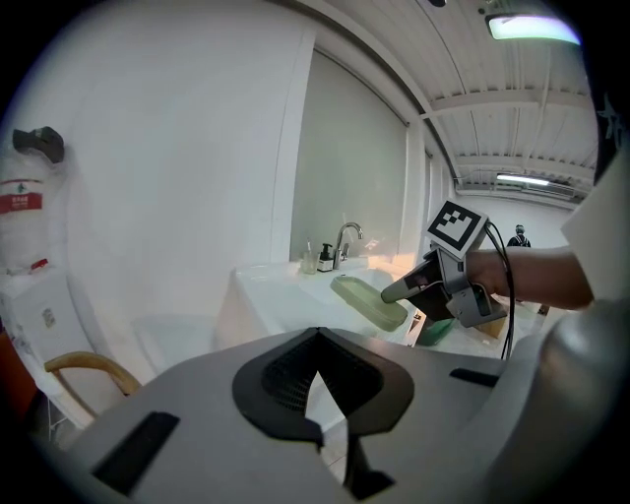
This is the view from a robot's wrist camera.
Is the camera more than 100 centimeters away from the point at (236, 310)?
no
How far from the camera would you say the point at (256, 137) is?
~51.6 centimeters
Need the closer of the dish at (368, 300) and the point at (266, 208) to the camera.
the dish at (368, 300)
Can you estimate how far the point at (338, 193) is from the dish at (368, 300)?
~91.6 centimeters
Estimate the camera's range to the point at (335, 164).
~94.3 centimeters
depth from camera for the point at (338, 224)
~105.5 centimeters
